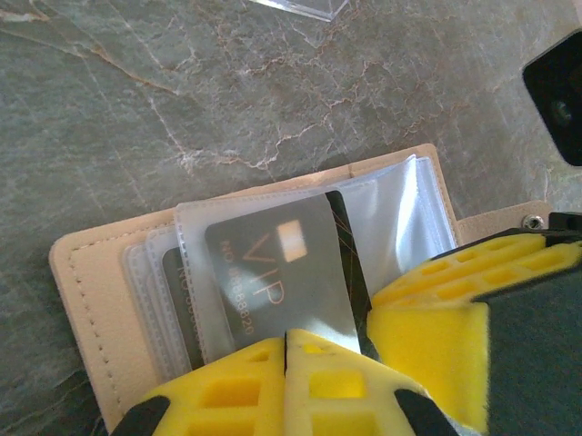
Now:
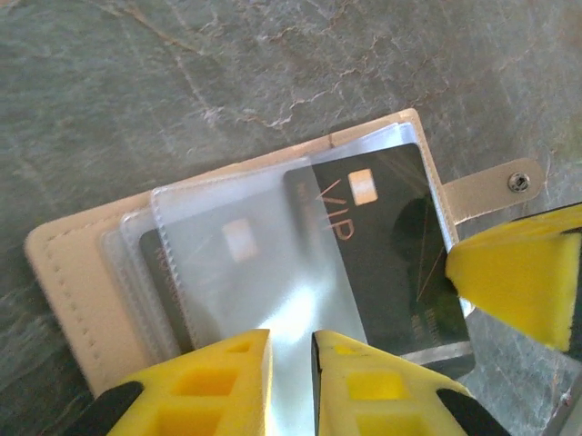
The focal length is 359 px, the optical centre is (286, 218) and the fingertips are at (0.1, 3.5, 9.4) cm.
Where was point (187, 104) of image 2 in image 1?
[162, 149]
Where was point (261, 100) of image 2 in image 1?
[244, 139]
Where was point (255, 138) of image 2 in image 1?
[237, 181]
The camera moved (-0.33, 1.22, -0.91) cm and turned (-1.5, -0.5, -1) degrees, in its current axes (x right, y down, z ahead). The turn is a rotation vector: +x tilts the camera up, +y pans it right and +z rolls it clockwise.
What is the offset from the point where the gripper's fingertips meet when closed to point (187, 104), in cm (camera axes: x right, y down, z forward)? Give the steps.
Same point in image 1: (162, 149)
Lens distortion: small
Corrected for the turn = (162, 149) rotated by (1.5, 0.5, 1) degrees = (166, 137)
Shift in y = 137 − 104 = 33 px
Pixels from centre = 137 − 218 = -81 px
Depth = (focal length × move down − pixels from centre × move ahead) / shift = (359 × 1.22 − (-81) × (-0.91)) / 33 = (437.98 − 73.71) / 33 = 364.27 / 33 = 11.0 cm
Right of the camera = (x − centre x) × depth / focal length = (187 − 286) × 11.0 / 359 = -3.0 cm
Down from the camera = (y − centre y) × depth / focal length = (104 − 218) × 11.0 / 359 = -3.5 cm
Offset = (right, down, depth) − fingertips = (-3.0, -3.5, 11.0) − (0.1, 3.5, 9.4) = (-3.1, -7.0, 1.6) cm
Is that point where the fingertips would close? no
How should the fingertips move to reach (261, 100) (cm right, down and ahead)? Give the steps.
Same point in image 1: (244, 139)
Lens distortion: small
Corrected for the turn = (244, 139) rotated by (1.5, 0.5, 1) degrees = (248, 128)
Shift in y = 128 − 100 = 28 px
Pixels from centre = 128 − 218 = -90 px
Depth = (focal length × move down − pixels from centre × move ahead) / shift = (359 × 1.22 − (-90) × (-0.91)) / 28 = (437.98 − 81.9) / 28 = 356.08 / 28 = 12.7 cm
Right of the camera = (x − centre x) × depth / focal length = (261 − 286) × 12.7 / 359 = -0.9 cm
Down from the camera = (y − centre y) × depth / focal length = (100 − 218) × 12.7 / 359 = -4.2 cm
Offset = (right, down, depth) − fingertips = (-0.9, -4.2, 12.7) − (0.1, 3.5, 9.4) = (-1.0, -7.7, 3.3) cm
Is that point where the fingertips would close? no
